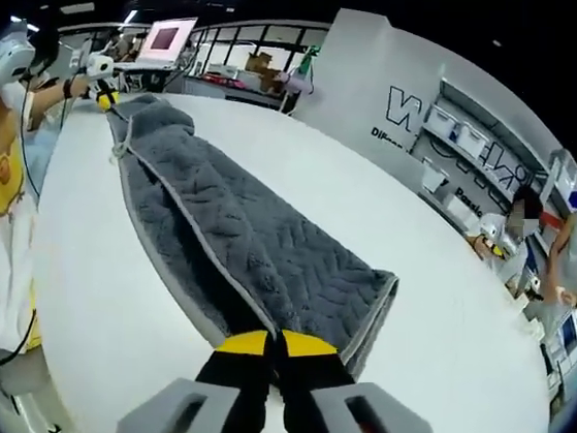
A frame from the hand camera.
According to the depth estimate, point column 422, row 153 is 214.6 cm from the camera.
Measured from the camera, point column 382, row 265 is 28.5 cm away.
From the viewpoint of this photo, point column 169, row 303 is 12.7 cm away.
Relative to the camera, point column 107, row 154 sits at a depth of 23.2 cm.
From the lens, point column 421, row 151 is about 214.5 cm away.
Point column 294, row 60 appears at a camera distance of 332.1 cm.
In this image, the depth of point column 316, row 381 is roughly 6.1 cm.
